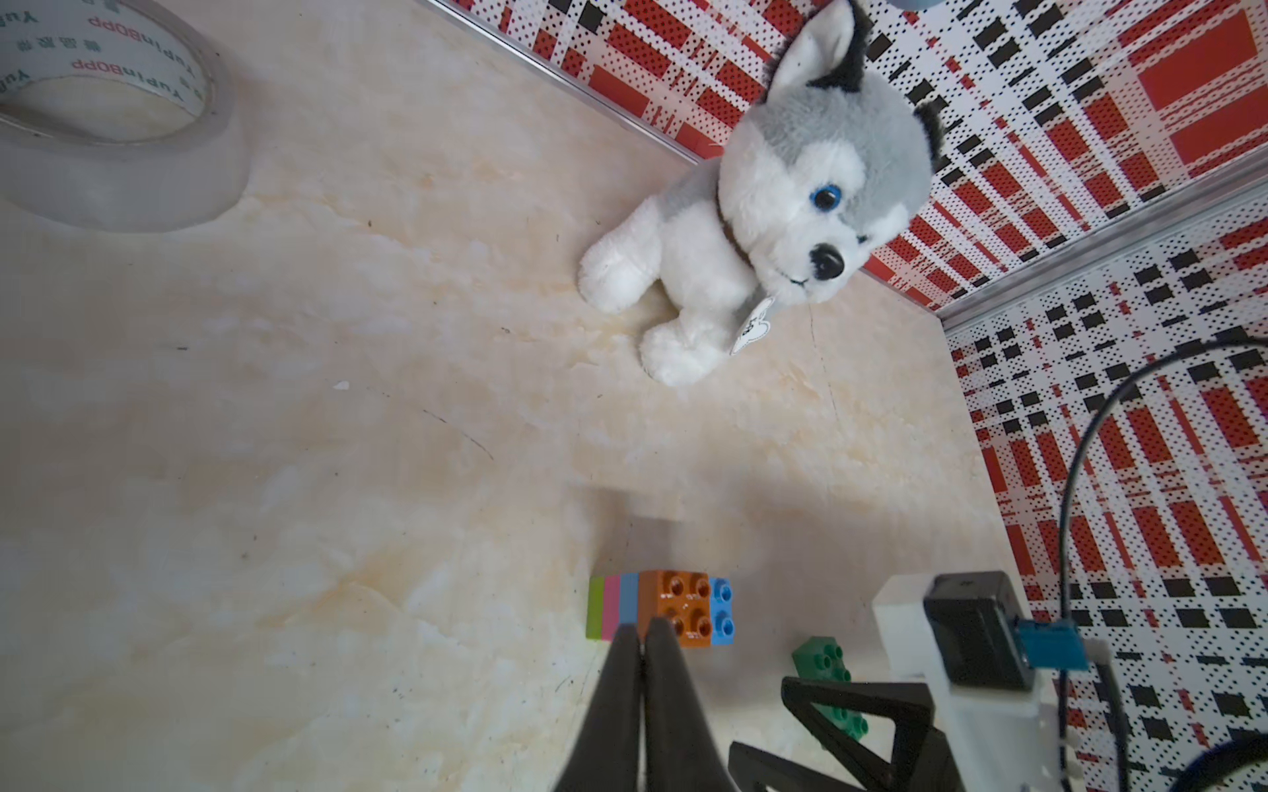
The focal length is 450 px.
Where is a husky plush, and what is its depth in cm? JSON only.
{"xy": [755, 237], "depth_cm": 25.7}
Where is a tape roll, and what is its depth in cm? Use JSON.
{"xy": [165, 183], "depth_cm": 19.9}
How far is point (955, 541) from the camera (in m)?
0.53
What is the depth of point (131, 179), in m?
0.19
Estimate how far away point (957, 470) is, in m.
0.60
